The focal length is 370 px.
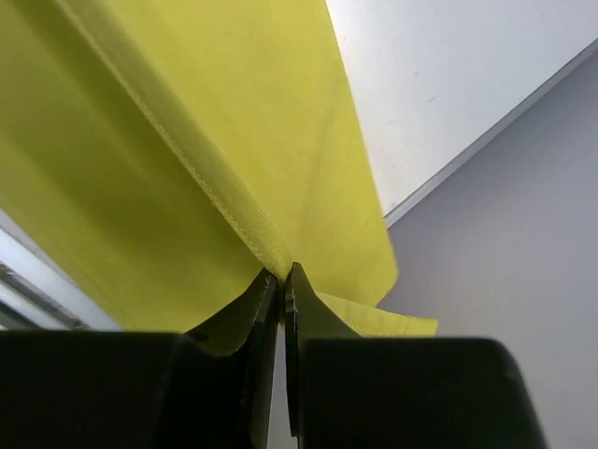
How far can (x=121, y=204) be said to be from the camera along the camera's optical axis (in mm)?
188

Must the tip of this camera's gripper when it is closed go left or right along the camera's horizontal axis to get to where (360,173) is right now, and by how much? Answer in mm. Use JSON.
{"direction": "right", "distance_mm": 49}

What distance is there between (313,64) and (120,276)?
0.16 meters

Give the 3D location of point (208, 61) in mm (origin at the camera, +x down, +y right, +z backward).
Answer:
(-82, -44, -177)

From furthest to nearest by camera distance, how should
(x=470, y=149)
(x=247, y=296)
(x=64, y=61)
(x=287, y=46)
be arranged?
1. (x=470, y=149)
2. (x=287, y=46)
3. (x=64, y=61)
4. (x=247, y=296)

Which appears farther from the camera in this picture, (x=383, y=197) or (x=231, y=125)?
(x=383, y=197)

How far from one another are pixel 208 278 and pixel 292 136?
96 mm

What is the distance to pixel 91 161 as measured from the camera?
17.7 cm

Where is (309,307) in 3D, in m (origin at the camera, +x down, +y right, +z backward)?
(0.021, 0.003, -0.097)

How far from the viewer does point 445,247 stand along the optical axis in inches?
11.16

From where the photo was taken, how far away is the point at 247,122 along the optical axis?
0.640 ft

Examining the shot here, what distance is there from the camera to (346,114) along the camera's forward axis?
9.36 inches

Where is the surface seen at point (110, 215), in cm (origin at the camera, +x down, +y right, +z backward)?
(-0.8, -9.8, -18.9)

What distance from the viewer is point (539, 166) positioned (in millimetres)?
283

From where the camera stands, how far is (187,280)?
0.688 feet

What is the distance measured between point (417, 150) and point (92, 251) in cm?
22.5

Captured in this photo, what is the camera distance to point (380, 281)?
0.951 feet

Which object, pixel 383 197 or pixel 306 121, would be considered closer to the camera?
pixel 306 121

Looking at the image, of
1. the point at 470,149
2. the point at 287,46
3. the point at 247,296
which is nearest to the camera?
the point at 247,296

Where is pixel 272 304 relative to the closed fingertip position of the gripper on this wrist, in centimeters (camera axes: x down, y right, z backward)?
(0.5, -0.1, 4.5)

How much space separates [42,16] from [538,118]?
34.6 cm

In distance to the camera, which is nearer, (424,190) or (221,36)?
(221,36)

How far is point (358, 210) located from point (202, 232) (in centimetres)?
11.2

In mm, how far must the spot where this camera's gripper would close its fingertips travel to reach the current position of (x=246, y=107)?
95

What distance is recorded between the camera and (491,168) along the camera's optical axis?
29.9 centimetres

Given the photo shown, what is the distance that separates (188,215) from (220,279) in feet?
0.14

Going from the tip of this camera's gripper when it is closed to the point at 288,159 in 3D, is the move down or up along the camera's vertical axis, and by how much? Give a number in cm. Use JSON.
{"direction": "up", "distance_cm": 5.8}
